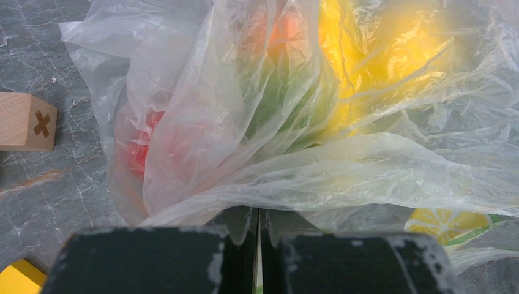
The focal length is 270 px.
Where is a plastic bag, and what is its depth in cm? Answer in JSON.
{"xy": [316, 106], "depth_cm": 17.5}
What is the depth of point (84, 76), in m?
0.180
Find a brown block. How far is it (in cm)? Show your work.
Pixel: (27, 114)
Edges: (28, 94), (28, 150)
Size in pixels = 150 - 94 = 56 px
True size ≈ 3.2 cm
Distance = focal length × true size / size in pixels = 270 × 3.2 / 56 = 15.4 cm
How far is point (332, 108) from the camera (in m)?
0.180
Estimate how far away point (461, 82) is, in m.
0.194
